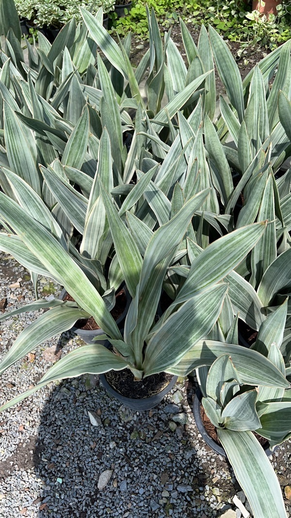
| closer: the variegated green leaf at column 228, row 71 or the black plastic pot at column 205, row 433 | The black plastic pot |
| farther from viewpoint the spot at pixel column 73, row 420 vs the silver snake plant leaf at column 123, row 245 | The spot at pixel column 73, row 420 |
| camera depth of the spot at pixel column 50, row 394 | 4.3 feet |
| the black plastic pot at column 205, row 433 to the variegated green leaf at column 228, row 71 dist | 2.7 feet |
| nearer item, the spot at pixel column 234, row 287 vs the spot at pixel column 13, row 26 | The spot at pixel column 234, row 287 |
